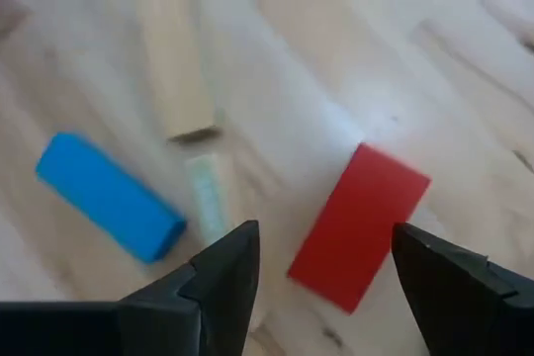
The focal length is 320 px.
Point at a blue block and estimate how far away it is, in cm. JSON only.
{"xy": [109, 210], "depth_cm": 15.3}
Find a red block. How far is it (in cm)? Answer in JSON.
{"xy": [359, 226], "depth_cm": 12.3}
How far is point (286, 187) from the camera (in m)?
0.154
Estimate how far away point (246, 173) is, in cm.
15.7
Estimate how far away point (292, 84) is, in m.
0.154
